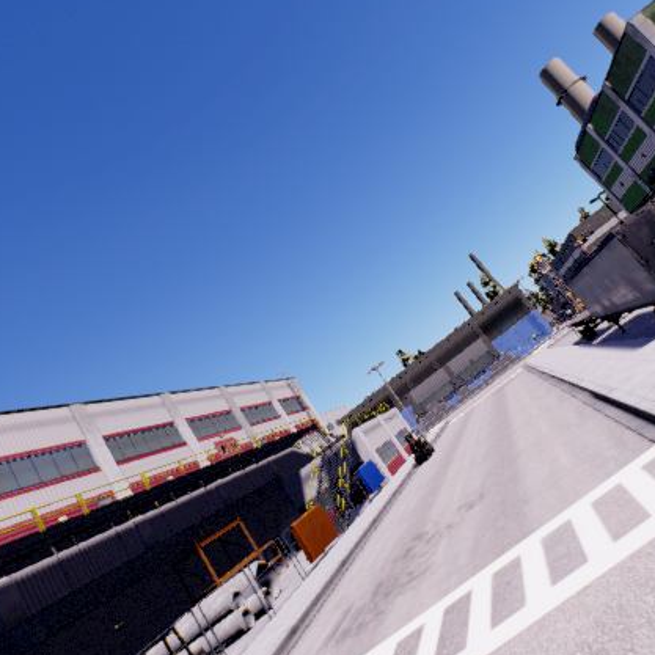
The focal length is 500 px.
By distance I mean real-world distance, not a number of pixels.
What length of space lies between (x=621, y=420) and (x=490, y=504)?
158 inches

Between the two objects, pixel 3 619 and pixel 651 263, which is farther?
pixel 3 619

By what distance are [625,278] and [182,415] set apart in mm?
32282

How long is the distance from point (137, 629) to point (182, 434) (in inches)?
542

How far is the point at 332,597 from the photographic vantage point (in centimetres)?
1706

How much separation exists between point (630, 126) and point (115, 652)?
49550 mm

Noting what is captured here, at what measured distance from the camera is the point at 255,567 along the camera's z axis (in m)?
25.6

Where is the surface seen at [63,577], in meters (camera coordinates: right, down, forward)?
(-11.39, 10.89, 25.04)

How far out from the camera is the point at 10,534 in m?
24.4

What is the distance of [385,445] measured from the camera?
47.2 meters

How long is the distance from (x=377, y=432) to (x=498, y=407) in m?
15.5

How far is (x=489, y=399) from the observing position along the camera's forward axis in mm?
47069

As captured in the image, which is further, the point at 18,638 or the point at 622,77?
the point at 622,77

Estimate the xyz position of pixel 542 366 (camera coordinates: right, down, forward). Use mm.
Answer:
(15712, 2784, 35010)

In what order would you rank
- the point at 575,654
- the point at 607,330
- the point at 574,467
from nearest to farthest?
the point at 575,654, the point at 574,467, the point at 607,330

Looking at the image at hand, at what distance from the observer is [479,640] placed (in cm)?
713

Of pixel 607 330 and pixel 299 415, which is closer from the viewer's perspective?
pixel 607 330

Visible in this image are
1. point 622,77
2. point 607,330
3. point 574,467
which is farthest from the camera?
point 622,77

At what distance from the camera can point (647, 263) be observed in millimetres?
14548

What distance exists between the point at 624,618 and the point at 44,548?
24.8 m

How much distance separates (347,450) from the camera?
42679mm

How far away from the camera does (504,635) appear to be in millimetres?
6723

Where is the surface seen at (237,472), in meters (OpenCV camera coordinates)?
(-6.49, 10.86, 40.85)
